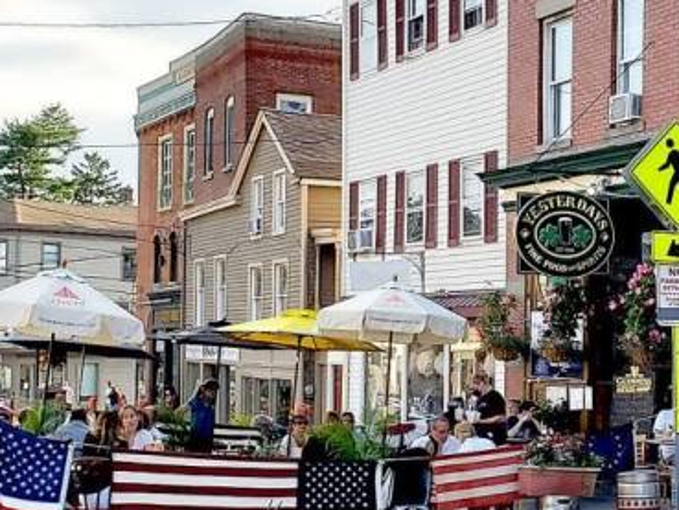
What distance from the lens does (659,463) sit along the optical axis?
1865 cm

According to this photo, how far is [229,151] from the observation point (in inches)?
1736

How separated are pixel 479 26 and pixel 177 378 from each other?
22902 mm

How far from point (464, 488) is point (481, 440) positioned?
42.3 inches

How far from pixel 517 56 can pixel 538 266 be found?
19.6 ft

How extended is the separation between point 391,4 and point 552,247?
1360cm

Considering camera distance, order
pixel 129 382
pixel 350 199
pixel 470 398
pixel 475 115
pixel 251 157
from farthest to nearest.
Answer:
1. pixel 129 382
2. pixel 251 157
3. pixel 350 199
4. pixel 475 115
5. pixel 470 398

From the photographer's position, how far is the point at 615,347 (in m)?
22.2

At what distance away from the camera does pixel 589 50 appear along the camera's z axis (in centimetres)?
2248

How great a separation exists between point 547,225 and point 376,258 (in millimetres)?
13021

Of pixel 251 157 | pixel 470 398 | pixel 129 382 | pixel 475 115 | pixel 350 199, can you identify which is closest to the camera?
pixel 470 398

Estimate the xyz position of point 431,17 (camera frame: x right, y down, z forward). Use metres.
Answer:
(1.80, -4.65, 30.11)

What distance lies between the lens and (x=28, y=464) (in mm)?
12450

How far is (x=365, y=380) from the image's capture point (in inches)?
1318

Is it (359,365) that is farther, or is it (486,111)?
(359,365)

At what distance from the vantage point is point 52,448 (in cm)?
1255

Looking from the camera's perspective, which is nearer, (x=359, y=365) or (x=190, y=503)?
(x=190, y=503)

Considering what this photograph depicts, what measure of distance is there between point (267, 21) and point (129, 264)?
31896mm

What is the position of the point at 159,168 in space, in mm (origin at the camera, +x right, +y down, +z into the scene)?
(-5976, -2867, 50603)

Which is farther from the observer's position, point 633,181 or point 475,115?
point 475,115

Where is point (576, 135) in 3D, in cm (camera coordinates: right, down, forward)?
(348, -175, 2267)

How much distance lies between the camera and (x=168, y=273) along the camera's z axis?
48.7m

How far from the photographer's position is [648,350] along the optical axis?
19.7 m
